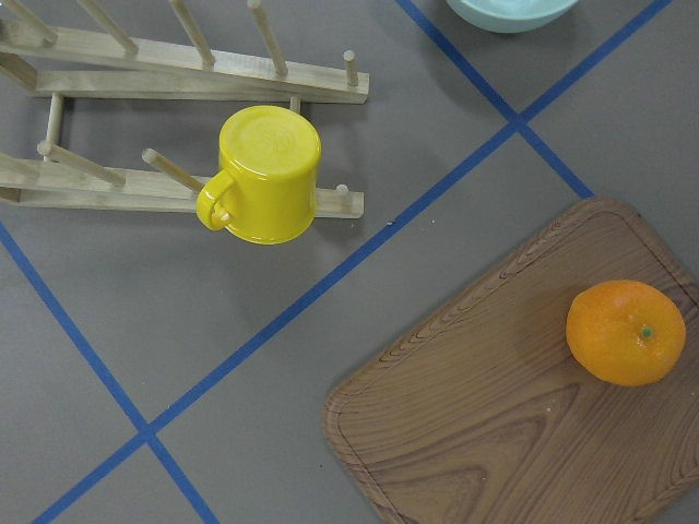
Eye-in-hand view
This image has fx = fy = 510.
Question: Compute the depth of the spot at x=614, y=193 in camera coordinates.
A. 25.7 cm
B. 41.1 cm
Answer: B. 41.1 cm

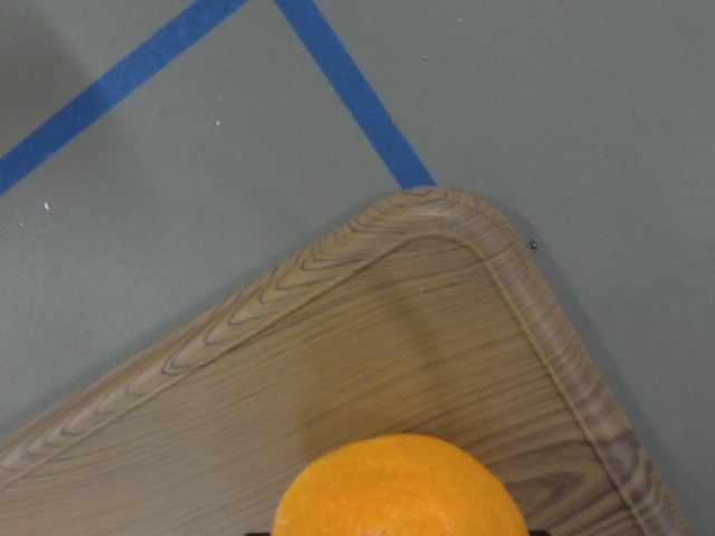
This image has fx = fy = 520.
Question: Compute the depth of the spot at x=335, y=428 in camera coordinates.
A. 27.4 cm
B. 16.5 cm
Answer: B. 16.5 cm

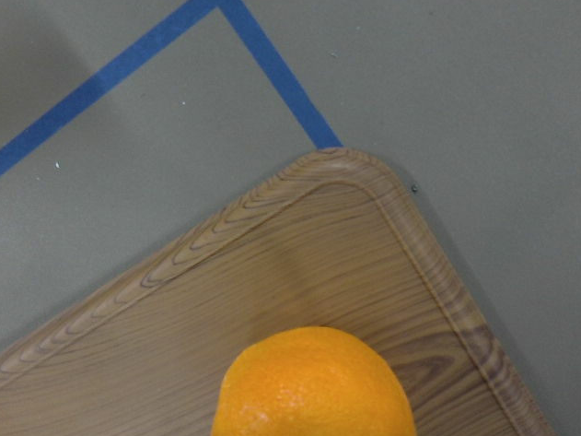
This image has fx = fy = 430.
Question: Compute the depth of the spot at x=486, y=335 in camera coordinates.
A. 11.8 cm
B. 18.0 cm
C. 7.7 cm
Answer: B. 18.0 cm

